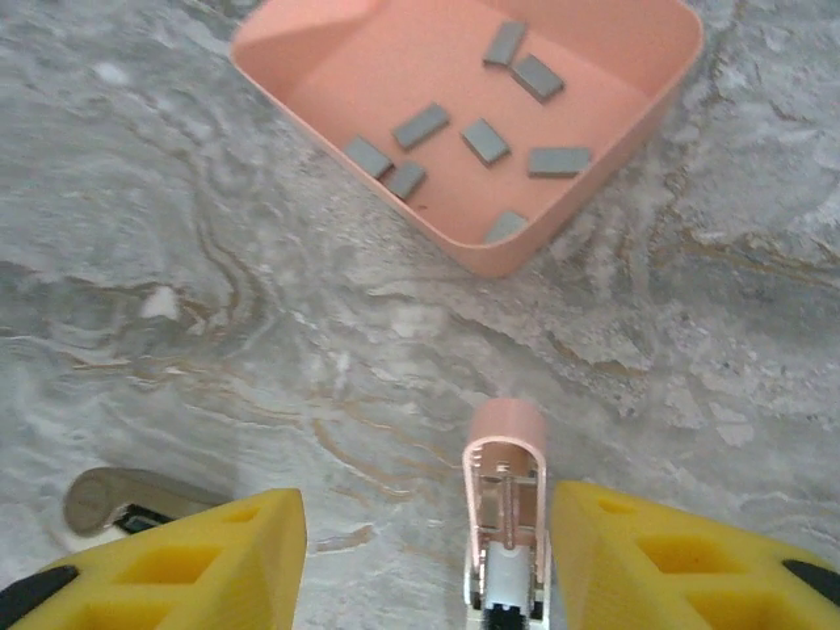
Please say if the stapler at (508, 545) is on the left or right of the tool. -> right
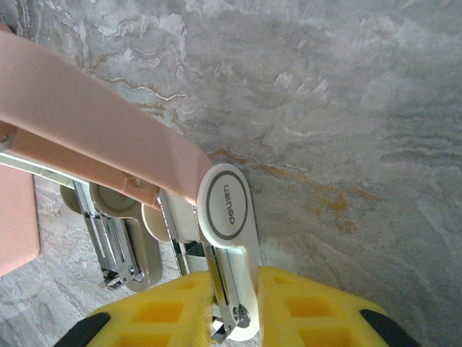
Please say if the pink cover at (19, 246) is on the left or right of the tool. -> left
